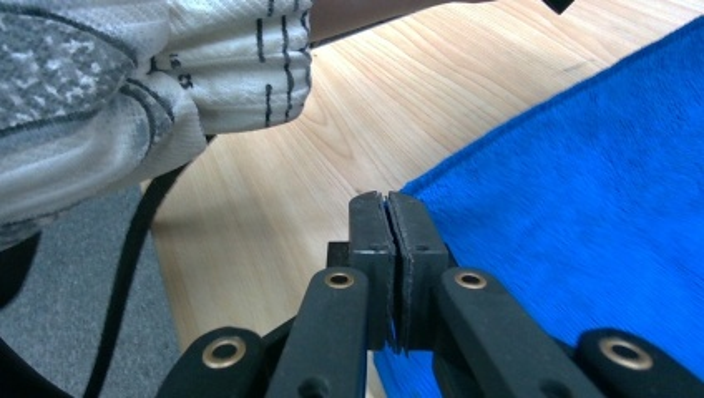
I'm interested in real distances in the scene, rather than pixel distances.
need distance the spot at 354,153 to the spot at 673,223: Just about 17.9 cm.
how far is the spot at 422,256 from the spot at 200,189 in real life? It's about 19.0 cm.
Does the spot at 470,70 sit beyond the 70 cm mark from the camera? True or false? false
